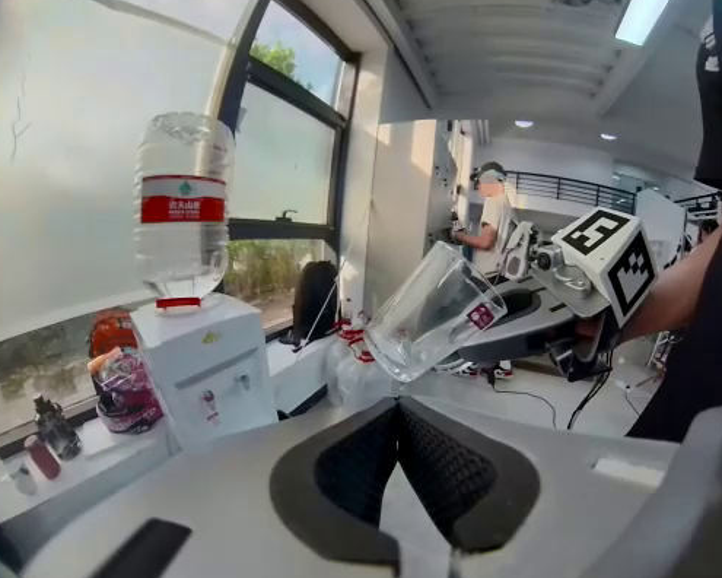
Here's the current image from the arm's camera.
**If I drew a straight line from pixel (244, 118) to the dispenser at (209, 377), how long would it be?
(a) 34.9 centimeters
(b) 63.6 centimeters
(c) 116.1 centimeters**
(c) 116.1 centimeters

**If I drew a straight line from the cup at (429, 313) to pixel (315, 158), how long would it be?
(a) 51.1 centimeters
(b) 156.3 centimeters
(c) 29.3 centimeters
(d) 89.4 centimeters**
(b) 156.3 centimeters

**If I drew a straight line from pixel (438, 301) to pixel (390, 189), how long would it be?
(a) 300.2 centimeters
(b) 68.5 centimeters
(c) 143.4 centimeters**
(c) 143.4 centimeters

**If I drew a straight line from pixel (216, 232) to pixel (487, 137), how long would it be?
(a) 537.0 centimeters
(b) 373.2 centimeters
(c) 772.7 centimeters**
(c) 772.7 centimeters

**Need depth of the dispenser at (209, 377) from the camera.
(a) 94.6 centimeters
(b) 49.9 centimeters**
(b) 49.9 centimeters

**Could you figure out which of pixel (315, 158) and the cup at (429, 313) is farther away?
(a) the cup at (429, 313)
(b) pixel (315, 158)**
(b) pixel (315, 158)

